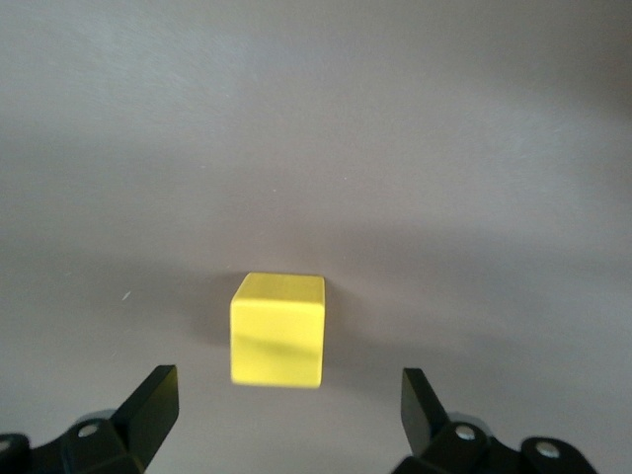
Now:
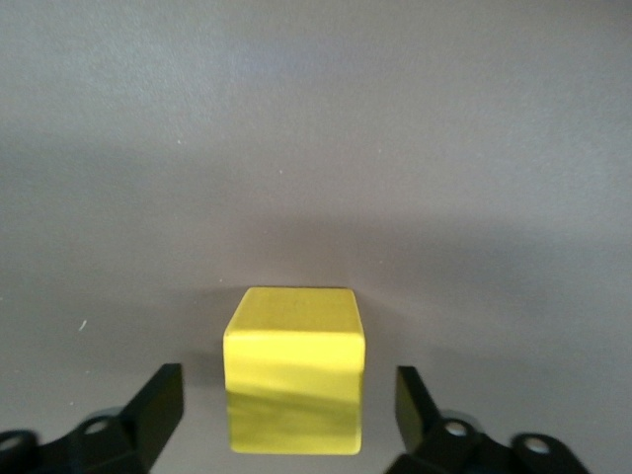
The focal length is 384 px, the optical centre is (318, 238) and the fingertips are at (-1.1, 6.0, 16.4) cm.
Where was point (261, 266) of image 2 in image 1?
[258, 257]
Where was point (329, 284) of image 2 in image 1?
[306, 272]
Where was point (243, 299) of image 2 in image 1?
[244, 280]
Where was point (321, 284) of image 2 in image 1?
[300, 272]
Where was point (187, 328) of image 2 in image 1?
[202, 300]
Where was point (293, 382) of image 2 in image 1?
[276, 335]
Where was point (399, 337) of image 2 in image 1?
[357, 313]
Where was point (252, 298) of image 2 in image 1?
[250, 280]
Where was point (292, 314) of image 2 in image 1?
[278, 291]
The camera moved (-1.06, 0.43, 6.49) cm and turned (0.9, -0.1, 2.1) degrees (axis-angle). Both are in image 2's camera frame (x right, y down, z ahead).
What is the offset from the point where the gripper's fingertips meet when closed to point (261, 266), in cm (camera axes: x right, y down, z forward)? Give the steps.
Match in image 1: (258, 257)
Lens distortion: small
Without the rotation = (258, 257) rotated by (-0.9, 0.1, -2.1) degrees = (259, 265)
Parallax in x = 259 - 261 = -2 px, too small to triangulate
Estimated depth ≈ 17.4 cm
Right of the camera = (x - centre x) · depth / focal length = (261 - 318) · 17.4 / 384 = -2.6 cm
Down from the camera = (y - centre y) · depth / focal length = (266 - 238) · 17.4 / 384 = 1.3 cm
From the fingertips = (right, down, depth) - fingertips = (-2.6, 1.3, 17.4) - (-1.1, 6.0, 16.4) = (-1.5, -4.7, 1.0) cm
If I closed now, would that point be between the fingertips? no
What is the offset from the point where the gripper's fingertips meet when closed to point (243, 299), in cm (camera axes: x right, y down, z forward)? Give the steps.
Match in image 1: (244, 280)
Lens distortion: small
Without the rotation = (244, 280) rotated by (-0.9, 0.1, -2.1) degrees = (246, 289)
Parallax in y = 289 - 299 = -10 px
Pixels from centre = 289 - 238 = 51 px
Depth = (focal length · move down - pixels from centre · move ahead) / parallax = (384 · 0.43 - 51 · 6.49) / (-10) = (165.12 - 330.99) / (-10) = -165.87 / (-10) = 16.6 cm
Right of the camera = (x - centre x) · depth / focal length = (243 - 318) · 16.6 / 384 = -3.2 cm
Down from the camera = (y - centre y) · depth / focal length = (299 - 238) · 16.6 / 384 = 2.6 cm
From the fingertips = (right, down, depth) - fingertips = (-3.2, 2.6, 16.6) - (-1.1, 6.0, 16.4) = (-2.1, -3.4, 0.2) cm
If I closed now, would that point be between the fingertips? no
